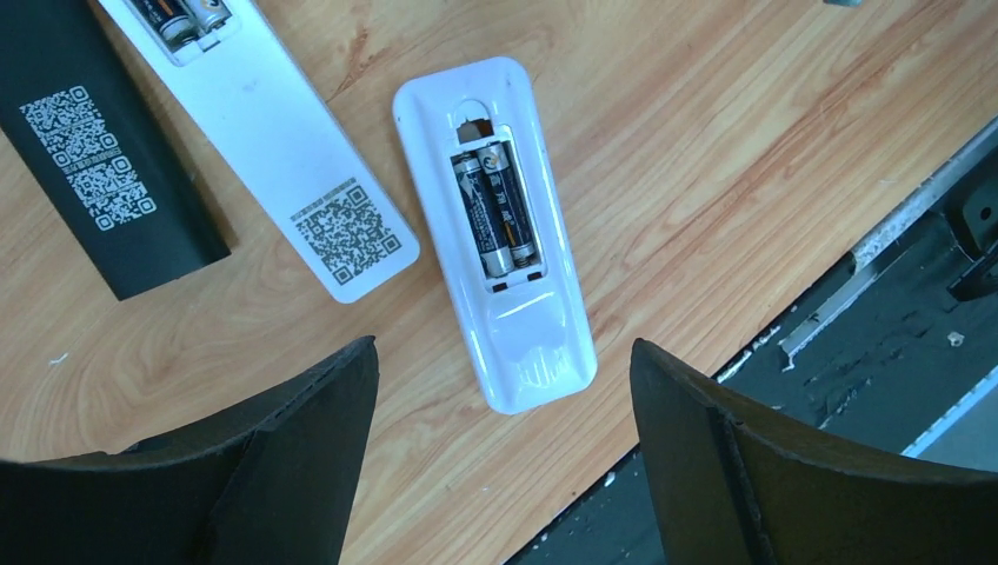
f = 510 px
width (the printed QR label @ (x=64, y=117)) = 1.9 cm.
